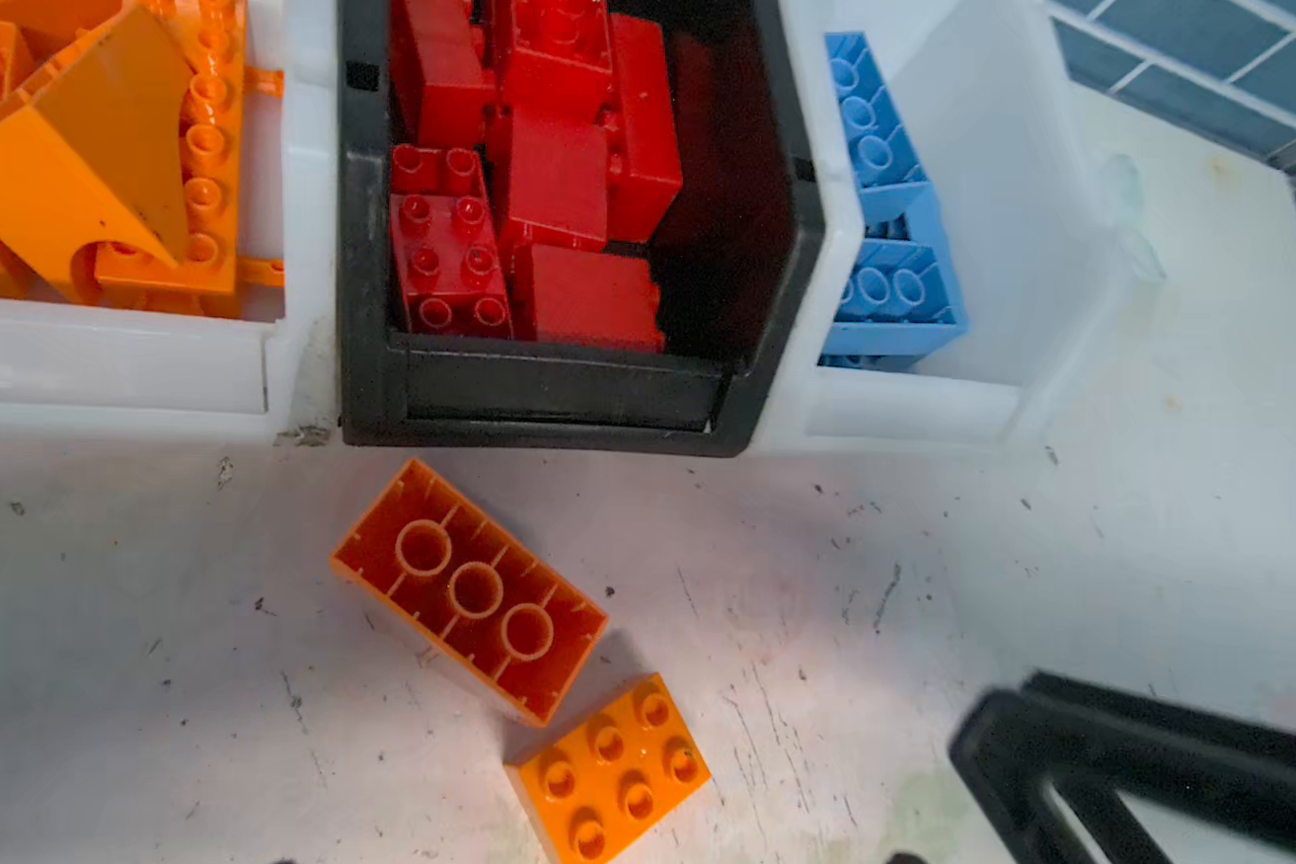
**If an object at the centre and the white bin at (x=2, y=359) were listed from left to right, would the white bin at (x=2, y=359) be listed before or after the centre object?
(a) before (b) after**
(a)

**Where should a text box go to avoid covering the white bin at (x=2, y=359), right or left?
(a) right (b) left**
(a)

